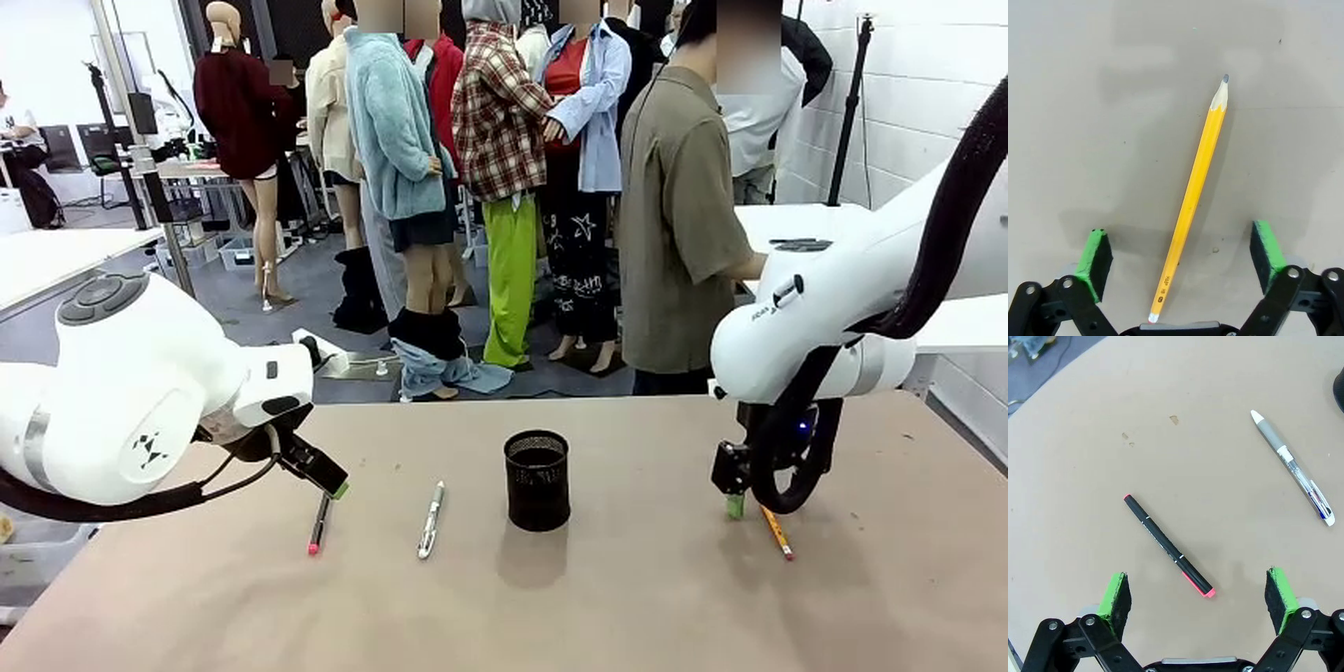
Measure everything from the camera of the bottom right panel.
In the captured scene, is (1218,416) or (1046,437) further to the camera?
(1046,437)

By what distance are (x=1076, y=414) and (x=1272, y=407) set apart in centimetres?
23.7

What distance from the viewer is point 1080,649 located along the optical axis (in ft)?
0.314

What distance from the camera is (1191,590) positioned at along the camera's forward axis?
241 mm

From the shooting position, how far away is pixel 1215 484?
0.250 meters

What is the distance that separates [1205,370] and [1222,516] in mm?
171

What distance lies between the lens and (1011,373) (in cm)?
155.1

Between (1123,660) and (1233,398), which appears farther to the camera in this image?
(1233,398)

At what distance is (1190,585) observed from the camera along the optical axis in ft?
0.793

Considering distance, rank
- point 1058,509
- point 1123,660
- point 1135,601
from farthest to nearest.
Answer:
point 1058,509, point 1135,601, point 1123,660

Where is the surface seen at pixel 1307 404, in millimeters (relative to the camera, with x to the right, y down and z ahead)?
(144, -111, 241)

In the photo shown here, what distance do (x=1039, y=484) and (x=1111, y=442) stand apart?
0.113 m

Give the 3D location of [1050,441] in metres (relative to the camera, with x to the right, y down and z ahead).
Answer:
(-0.165, -0.082, 0.299)

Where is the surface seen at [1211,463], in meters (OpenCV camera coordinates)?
(0.036, -0.041, 0.254)

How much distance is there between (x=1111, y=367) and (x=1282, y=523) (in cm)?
28.2

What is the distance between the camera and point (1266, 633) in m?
0.220

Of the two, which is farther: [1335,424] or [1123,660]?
[1335,424]

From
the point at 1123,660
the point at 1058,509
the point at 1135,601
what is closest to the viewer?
the point at 1123,660

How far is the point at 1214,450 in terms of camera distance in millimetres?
254

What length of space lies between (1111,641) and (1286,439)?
9.50 inches

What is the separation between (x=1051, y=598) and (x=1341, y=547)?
33.5 cm

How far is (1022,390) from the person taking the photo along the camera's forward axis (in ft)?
4.848

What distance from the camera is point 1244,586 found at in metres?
0.231
